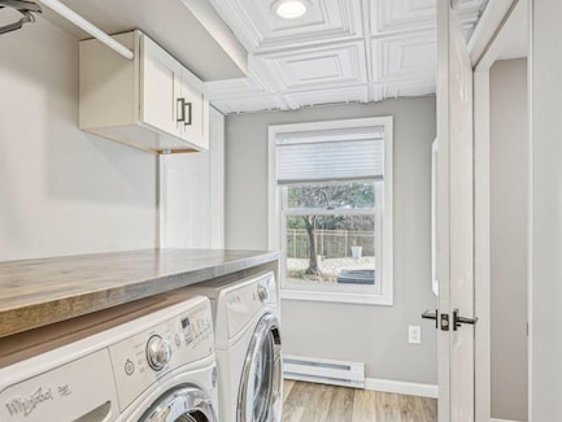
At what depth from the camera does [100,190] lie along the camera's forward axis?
74.6 inches

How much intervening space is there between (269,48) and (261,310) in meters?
1.52

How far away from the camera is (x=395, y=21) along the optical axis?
213 centimetres

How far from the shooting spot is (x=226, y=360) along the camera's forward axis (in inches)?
48.0

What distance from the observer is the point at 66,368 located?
0.60 metres

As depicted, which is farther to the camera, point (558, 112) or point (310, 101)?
point (310, 101)

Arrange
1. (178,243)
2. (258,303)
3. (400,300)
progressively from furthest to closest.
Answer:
1. (400,300)
2. (178,243)
3. (258,303)

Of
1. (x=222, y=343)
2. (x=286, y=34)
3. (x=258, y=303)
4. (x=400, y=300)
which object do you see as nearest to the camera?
(x=222, y=343)

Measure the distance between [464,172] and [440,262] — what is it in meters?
0.65

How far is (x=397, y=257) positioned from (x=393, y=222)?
0.90ft

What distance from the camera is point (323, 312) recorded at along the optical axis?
3451 mm

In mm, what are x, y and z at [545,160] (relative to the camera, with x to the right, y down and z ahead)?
(860, -164, 1455)

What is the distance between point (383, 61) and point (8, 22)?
202 cm

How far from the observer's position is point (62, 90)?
167cm

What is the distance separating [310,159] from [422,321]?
1555mm

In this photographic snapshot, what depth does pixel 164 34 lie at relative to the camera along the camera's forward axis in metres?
1.80

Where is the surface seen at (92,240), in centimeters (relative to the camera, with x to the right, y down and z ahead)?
(-86, 14, 182)

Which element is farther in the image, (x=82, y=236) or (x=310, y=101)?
(x=310, y=101)

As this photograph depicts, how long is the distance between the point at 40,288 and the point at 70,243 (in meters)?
0.99

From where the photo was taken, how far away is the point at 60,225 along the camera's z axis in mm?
1616

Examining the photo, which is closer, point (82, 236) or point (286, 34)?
point (82, 236)

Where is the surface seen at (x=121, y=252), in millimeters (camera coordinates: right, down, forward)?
(-784, 204, 1956)

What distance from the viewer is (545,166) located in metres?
1.46
